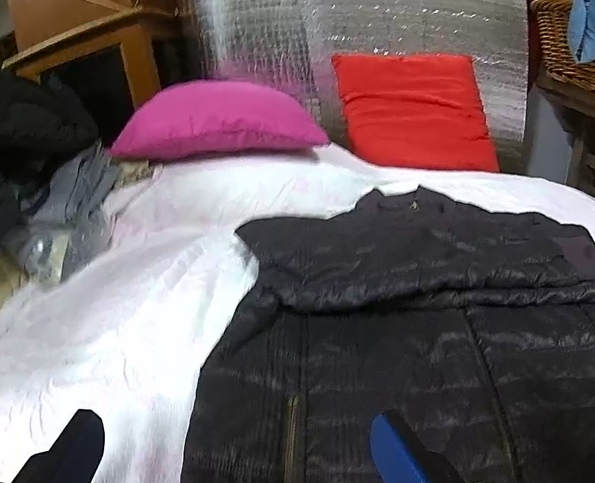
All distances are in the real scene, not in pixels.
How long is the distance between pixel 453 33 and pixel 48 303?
3.861 ft

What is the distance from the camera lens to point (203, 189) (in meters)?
0.680

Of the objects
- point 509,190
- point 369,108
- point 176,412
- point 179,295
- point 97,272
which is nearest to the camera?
point 176,412

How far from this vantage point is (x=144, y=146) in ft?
2.125

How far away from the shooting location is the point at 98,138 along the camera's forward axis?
70.4cm

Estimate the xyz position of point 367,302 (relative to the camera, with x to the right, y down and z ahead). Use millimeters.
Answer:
(69, 58, 365)

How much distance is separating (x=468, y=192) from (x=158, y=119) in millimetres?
597

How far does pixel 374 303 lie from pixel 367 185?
385 millimetres

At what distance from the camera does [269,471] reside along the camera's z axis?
22.1 cm

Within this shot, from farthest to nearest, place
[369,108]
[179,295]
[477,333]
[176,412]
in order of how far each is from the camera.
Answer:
[369,108] → [179,295] → [477,333] → [176,412]

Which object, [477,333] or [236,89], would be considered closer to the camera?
[477,333]

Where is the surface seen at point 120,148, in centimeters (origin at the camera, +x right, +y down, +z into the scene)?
(-32.2, -18.6, 64.6)

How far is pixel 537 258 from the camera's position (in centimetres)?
38.2

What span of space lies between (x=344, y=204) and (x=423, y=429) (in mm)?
468

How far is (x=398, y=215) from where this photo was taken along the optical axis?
0.483 metres

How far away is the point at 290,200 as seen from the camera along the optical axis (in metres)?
0.673

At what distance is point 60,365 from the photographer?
0.354 metres

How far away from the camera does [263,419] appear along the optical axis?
259 mm

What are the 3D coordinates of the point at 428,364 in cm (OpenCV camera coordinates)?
(12.0, 10.4, 31.4)

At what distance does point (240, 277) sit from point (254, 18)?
0.831m

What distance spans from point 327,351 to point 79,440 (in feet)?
0.909

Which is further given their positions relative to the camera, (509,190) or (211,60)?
(211,60)

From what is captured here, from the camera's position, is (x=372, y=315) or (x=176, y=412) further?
(x=372, y=315)
